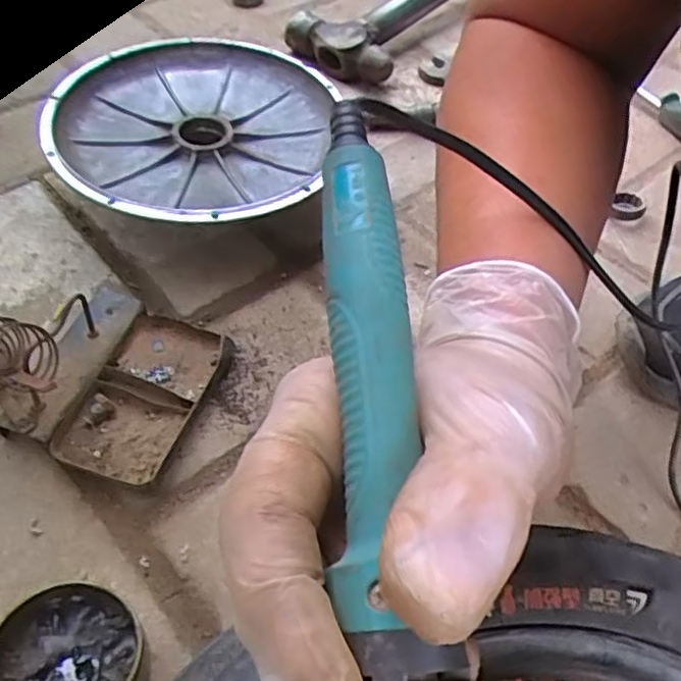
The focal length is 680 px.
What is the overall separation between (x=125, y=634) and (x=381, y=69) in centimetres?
51.0

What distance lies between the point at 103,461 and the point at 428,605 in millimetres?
303

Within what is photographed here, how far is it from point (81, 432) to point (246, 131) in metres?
0.259

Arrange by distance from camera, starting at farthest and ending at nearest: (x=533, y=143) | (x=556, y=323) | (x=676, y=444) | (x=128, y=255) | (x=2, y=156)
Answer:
(x=2, y=156) > (x=128, y=255) > (x=676, y=444) > (x=533, y=143) > (x=556, y=323)

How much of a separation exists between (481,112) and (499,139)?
0.75 inches

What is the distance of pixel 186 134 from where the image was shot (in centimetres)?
49.7

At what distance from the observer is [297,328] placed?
1.490 feet

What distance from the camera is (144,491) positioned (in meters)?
0.369

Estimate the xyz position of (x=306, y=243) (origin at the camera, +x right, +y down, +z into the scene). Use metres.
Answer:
(-0.025, -0.073, 0.506)

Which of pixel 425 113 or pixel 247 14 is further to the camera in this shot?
pixel 247 14

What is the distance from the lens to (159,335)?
0.429m

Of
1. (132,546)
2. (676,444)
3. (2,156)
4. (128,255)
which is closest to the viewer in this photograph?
(132,546)

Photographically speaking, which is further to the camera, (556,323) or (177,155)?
(177,155)

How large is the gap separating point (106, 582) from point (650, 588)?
0.252 m

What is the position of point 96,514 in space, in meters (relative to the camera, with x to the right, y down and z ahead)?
(-0.131, 0.093, 0.364)

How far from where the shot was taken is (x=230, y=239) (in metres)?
0.494

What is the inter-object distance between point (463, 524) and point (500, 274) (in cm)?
12.3

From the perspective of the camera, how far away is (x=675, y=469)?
40.4cm

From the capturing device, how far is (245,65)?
549 mm

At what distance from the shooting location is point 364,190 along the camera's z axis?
16.9cm

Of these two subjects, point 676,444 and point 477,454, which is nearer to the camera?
point 477,454

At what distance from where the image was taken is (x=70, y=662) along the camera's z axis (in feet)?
1.001

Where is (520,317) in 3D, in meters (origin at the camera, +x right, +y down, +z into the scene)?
(0.056, -0.007, 0.212)
